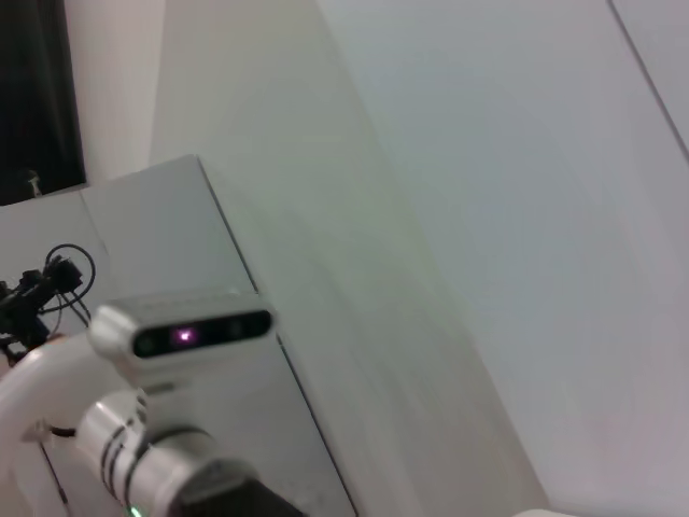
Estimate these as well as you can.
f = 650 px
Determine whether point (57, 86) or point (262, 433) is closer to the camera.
Pretty sure it's point (262, 433).

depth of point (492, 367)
The camera is 77.0 centimetres from point (492, 367).

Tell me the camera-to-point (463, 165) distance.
About 66.4 centimetres.

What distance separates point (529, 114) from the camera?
Roughly 55.9 centimetres.

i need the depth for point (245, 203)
Roughly 134.2 centimetres from the viewpoint.

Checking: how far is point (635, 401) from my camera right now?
It's about 59.3 centimetres away.

